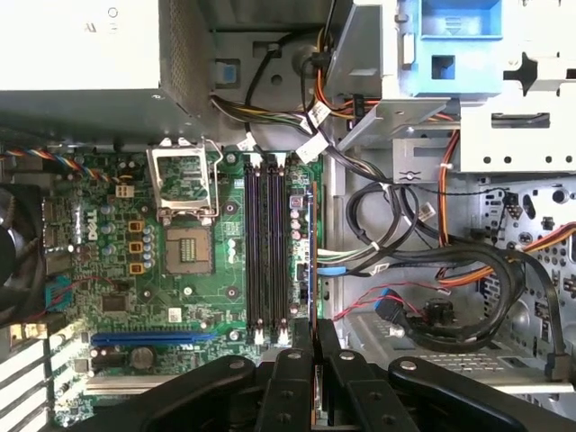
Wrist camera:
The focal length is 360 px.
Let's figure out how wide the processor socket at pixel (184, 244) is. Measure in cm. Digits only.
4.0

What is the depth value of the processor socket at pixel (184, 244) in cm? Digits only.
31.2

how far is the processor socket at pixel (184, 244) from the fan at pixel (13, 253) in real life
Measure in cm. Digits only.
12.1

